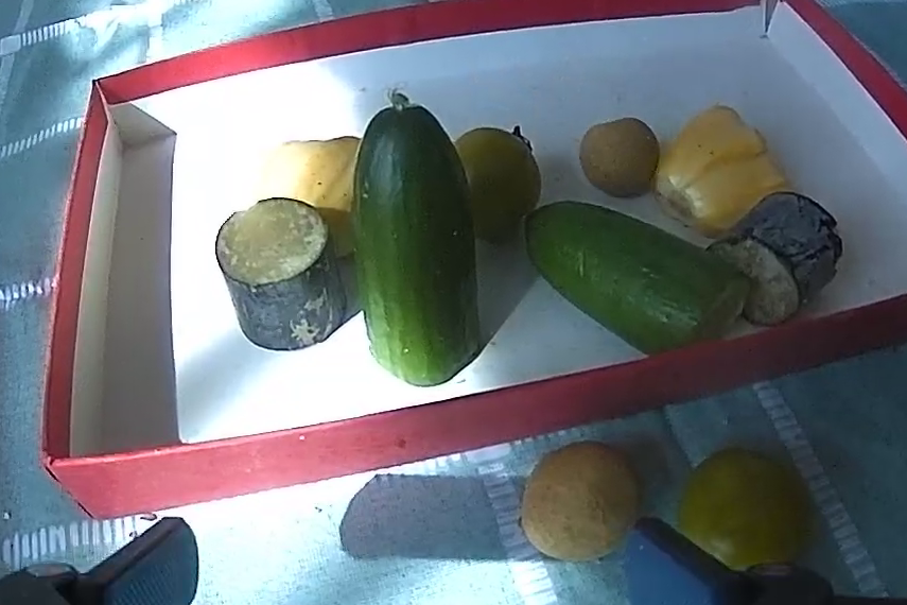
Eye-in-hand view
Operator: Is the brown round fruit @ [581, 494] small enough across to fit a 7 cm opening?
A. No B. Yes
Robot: B.
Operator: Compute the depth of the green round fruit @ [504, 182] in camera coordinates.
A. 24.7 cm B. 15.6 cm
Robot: A.
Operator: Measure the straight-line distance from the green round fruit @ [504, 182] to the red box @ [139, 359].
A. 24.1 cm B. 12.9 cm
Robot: B.
